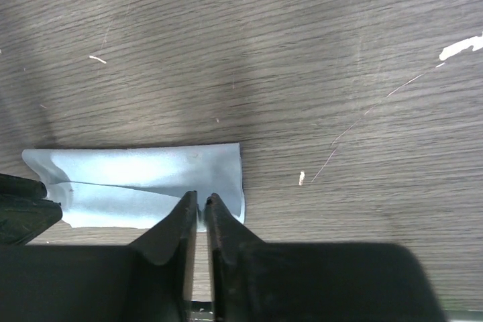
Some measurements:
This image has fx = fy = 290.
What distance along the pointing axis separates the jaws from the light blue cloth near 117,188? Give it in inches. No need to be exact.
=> 1 inch forward.
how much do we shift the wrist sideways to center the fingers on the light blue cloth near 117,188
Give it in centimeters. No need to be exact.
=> 5 centimeters to the left to line up with the light blue cloth near 117,188.
